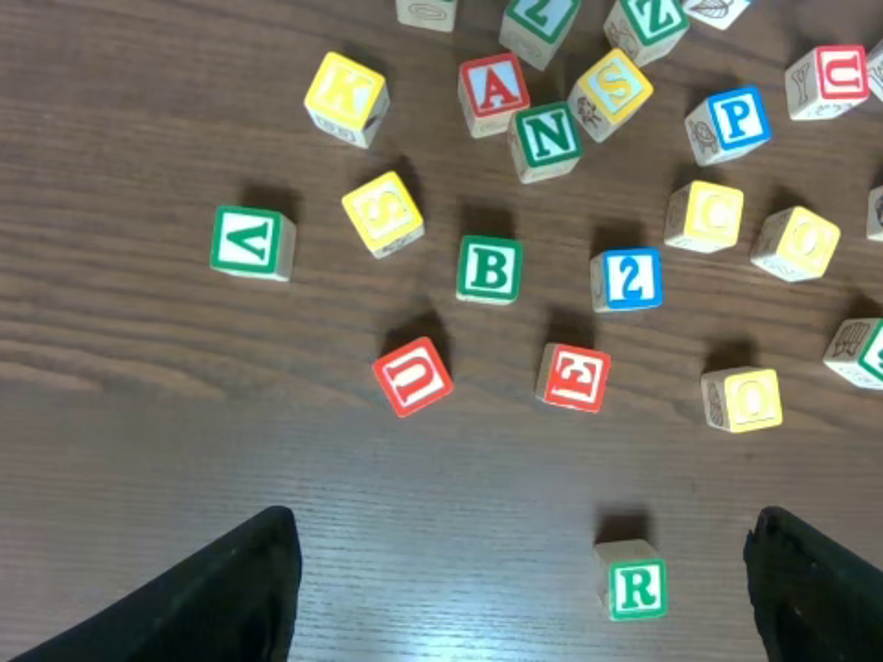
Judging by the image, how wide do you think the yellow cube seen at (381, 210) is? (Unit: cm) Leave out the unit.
3.0
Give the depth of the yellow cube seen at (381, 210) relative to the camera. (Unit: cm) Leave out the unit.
28.9
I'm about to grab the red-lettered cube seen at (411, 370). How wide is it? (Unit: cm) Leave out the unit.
3.1
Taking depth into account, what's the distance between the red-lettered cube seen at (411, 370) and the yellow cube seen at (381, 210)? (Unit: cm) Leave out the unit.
7.9
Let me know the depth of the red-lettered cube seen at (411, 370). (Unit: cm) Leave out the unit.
28.9
